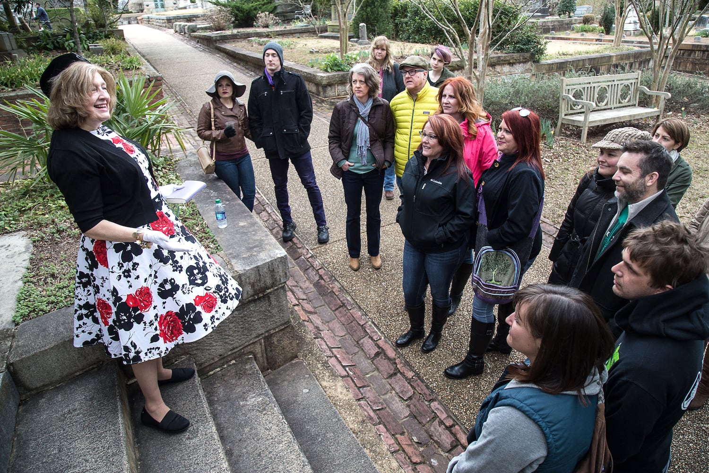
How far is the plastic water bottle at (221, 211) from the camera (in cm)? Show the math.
Endpoints: (217, 198), (223, 228)
True span ≈ 23.9 cm
Span in pixels = √((223 - 217)² + (228 - 198)²) = 31 px
Focal length ≈ 440 px
Depth = focal length × true span / span in pixels = 440 × 23.9 / 31 = 339.2 cm
